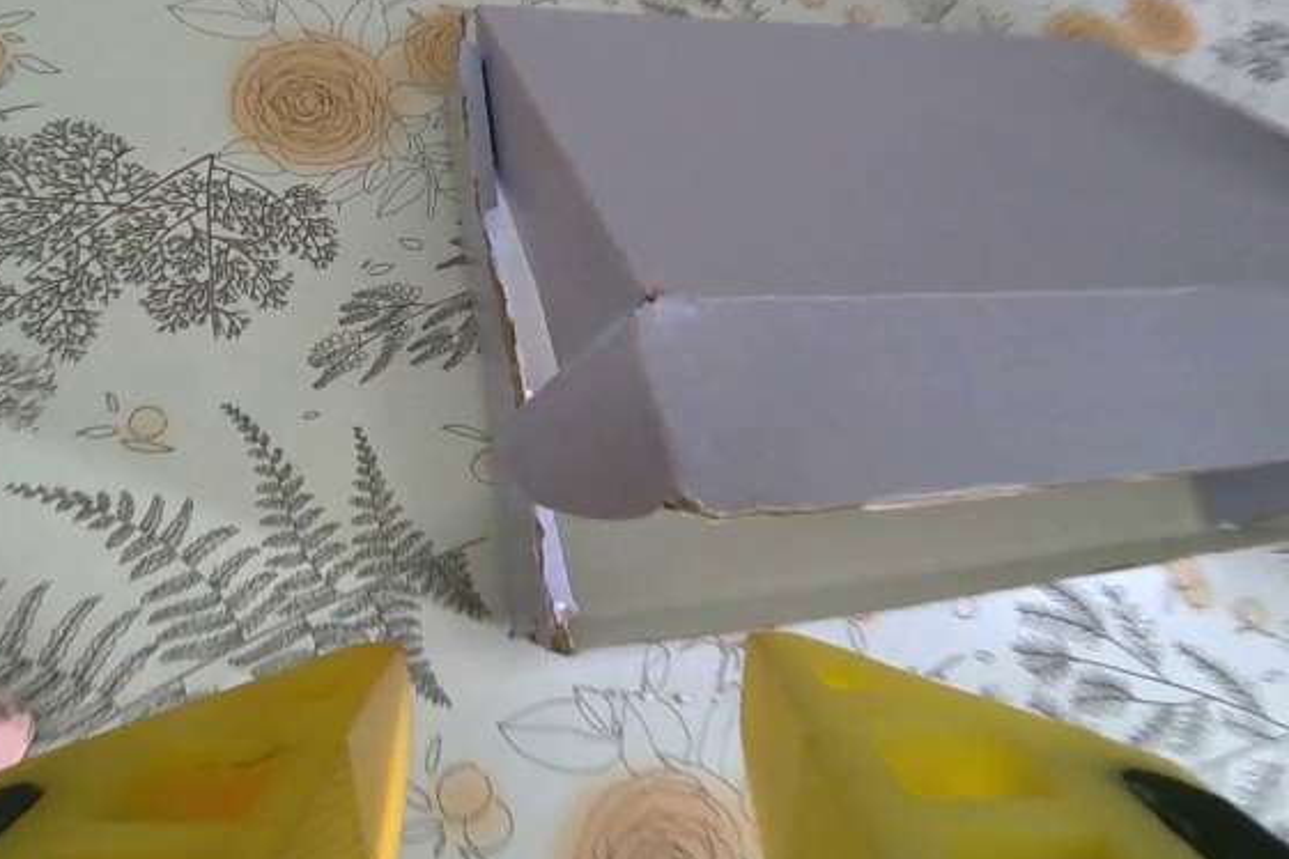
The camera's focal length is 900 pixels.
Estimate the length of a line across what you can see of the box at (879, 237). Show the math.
True span ≈ 14.2 cm
Edge pixels: (857, 28), (920, 601)
Apparent span = √((920 - 857)² + (601 - 28)²) = 576 px
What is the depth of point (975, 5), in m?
0.30
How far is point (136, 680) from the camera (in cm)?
17.0
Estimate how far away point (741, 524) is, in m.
0.21
